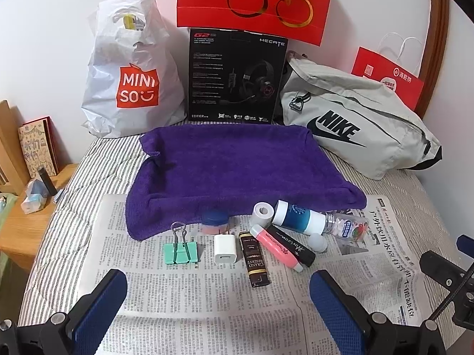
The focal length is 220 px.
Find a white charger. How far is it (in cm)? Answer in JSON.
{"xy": [225, 248], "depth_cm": 26.0}
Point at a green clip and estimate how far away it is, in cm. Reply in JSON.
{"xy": [181, 252], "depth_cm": 26.7}
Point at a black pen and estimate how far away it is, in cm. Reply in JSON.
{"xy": [292, 245], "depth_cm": 28.1}
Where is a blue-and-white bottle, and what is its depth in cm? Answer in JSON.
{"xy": [299, 216], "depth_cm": 28.8}
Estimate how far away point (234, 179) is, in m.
0.37
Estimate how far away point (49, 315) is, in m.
0.20
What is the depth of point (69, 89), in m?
0.47
